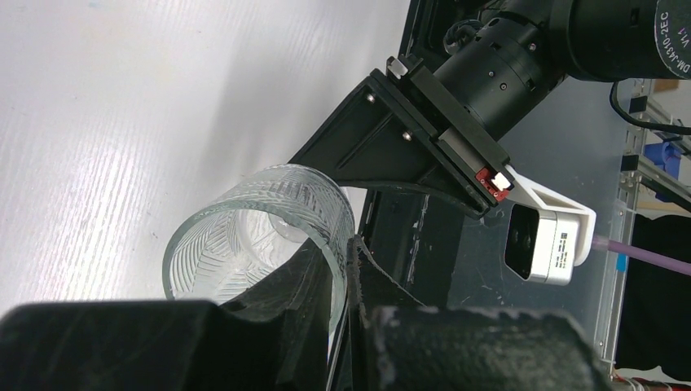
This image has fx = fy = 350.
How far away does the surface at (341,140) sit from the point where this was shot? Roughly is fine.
~206mm

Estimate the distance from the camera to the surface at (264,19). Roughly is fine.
~340mm

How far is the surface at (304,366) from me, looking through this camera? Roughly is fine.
~62mm

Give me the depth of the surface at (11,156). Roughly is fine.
~253mm

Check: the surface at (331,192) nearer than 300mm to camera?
yes

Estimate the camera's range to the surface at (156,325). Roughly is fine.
~32mm

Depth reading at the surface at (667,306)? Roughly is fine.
~782mm

